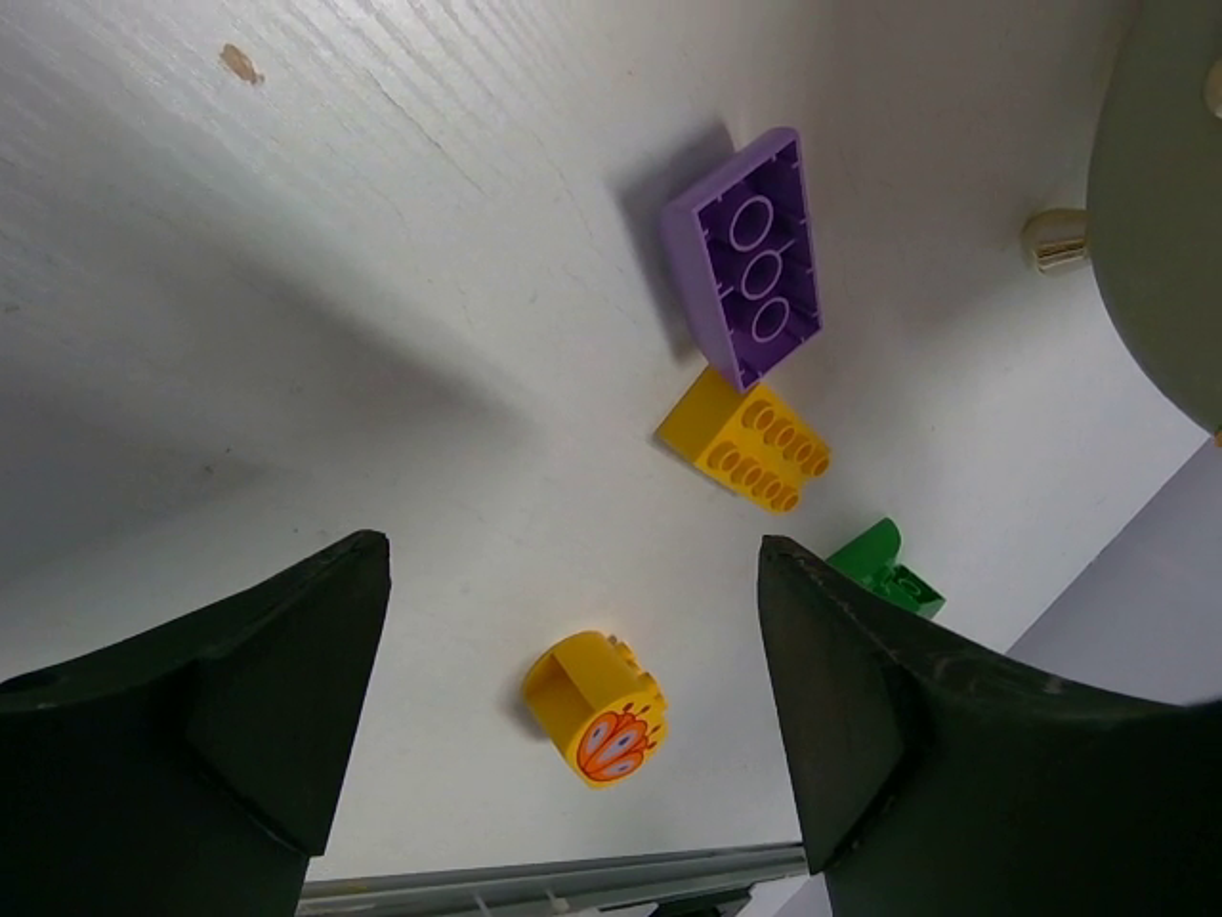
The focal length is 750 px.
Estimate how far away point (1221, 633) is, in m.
0.736
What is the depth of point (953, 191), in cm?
25.0
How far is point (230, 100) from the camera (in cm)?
12.2
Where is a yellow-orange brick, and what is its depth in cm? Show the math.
Position in the image: (745, 438)
Opposite edges: (718, 481), (780, 398)
Apparent size = sqrt((780 - 718)^2 + (481 - 398)^2) = 104 px
Real size: about 3.2 cm
Depth = focal length * real size / apparent size = 750 * 3.2 / 104 = 23.1 cm
